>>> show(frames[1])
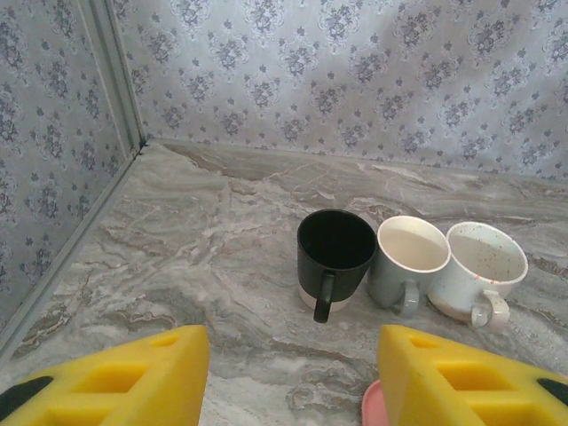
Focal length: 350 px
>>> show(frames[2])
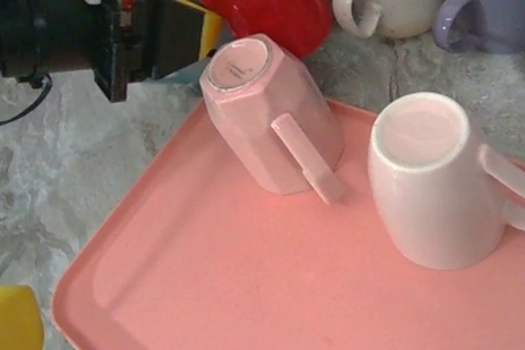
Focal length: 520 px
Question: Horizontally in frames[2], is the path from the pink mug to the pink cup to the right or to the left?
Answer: right

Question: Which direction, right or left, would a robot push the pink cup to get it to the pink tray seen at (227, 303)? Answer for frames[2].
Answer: left

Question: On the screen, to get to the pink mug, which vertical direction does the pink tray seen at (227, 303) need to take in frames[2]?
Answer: up

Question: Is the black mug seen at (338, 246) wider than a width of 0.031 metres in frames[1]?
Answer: Yes

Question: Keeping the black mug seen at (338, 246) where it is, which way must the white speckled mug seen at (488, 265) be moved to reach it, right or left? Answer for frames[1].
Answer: left

